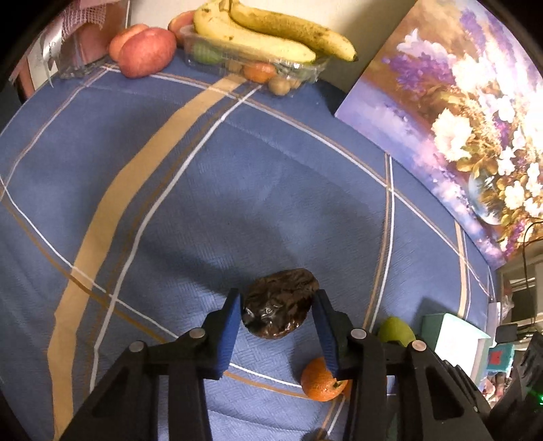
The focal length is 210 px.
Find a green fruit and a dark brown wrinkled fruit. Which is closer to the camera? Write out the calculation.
Green fruit: pixel (394, 329), depth: about 13.8 cm
Dark brown wrinkled fruit: pixel (278, 302), depth: about 11.3 cm
Comparison: 11.3 < 13.8
Answer: dark brown wrinkled fruit
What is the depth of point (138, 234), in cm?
12.1
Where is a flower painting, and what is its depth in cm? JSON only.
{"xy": [410, 106], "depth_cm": 17.8}
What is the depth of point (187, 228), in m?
0.134
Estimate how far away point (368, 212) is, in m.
0.191
